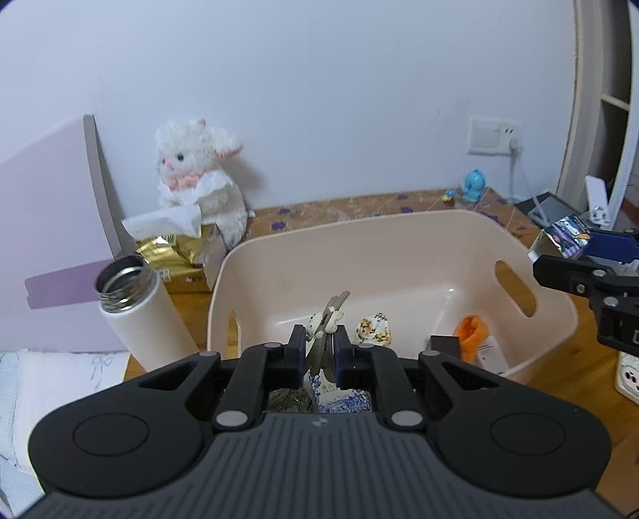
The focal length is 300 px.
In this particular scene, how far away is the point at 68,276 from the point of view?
1.595 feet

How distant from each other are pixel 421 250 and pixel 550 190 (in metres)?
0.709

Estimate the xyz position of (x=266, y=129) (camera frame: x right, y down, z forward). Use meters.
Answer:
(-0.100, -0.244, 0.509)

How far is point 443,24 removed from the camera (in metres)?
0.413

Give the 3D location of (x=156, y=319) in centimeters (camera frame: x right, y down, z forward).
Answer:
(-13.9, 5.0, 22.2)

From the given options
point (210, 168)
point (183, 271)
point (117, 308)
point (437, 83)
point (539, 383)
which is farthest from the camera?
point (437, 83)

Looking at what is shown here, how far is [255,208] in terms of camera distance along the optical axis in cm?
60.2

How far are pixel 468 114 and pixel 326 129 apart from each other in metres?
0.320

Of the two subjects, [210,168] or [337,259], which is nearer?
[337,259]

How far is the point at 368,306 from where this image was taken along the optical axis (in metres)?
0.363

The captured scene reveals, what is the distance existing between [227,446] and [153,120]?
0.582 metres

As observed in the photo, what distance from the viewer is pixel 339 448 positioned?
0.051 metres

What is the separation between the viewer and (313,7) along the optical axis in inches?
14.97

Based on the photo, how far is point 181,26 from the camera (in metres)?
0.357

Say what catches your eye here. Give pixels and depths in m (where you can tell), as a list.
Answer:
- pink plastic bin [403,236]: 0.326 m
- gold tissue pack [176,260]: 0.394 m
- open white flask [140,315]: 0.207 m
- white plush lamb [200,180]: 0.429 m
- small charm [330,315]

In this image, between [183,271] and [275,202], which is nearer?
[183,271]

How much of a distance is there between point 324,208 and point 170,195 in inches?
11.53

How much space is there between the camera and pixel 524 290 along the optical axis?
36.4 centimetres
